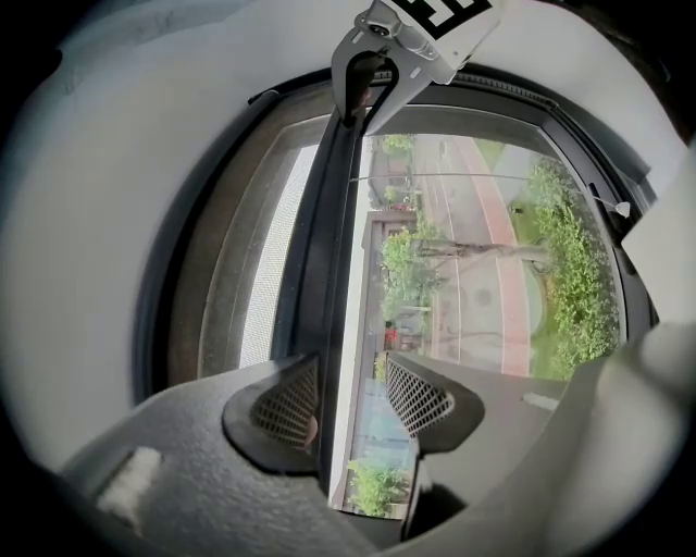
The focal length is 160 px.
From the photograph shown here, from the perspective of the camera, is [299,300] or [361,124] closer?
[299,300]

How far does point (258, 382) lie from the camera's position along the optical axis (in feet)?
0.20

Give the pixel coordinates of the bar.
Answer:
[332, 282]

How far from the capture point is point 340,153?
0.444 ft

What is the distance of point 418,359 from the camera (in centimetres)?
9.4

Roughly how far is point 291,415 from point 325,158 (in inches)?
7.51

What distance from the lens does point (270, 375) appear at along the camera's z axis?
0.221ft

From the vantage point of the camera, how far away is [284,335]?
9.8 centimetres

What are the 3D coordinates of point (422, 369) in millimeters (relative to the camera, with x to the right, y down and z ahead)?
(42, 54, 82)

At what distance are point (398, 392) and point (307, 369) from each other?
63 mm

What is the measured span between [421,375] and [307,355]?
0.07m

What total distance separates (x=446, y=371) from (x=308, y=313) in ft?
0.29

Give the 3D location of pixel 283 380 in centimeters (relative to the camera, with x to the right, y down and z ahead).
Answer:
(-3.1, 5.0, 6.6)

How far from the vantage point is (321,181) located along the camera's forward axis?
12.3 cm

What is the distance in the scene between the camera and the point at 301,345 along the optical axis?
100 millimetres

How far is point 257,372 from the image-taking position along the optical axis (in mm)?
68
